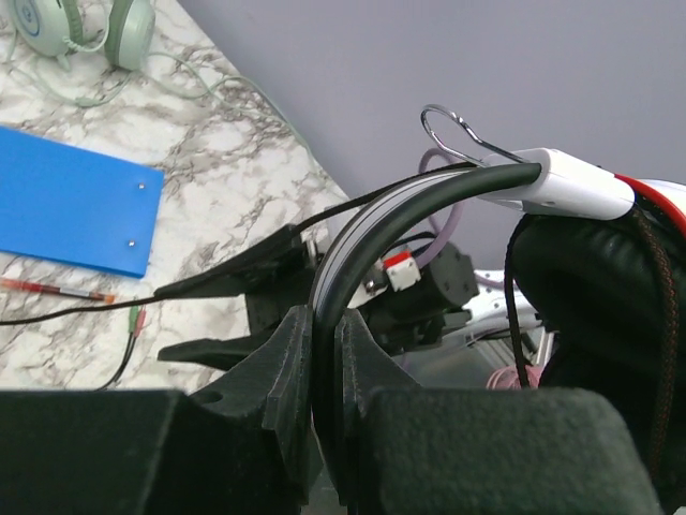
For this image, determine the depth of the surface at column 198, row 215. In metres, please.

0.644 m

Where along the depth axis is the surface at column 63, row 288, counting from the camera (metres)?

0.495 m

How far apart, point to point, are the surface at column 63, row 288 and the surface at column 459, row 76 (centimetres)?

63.1 cm

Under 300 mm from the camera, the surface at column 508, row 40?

no

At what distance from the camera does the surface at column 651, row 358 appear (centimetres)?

15.3 cm

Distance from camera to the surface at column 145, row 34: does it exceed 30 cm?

yes

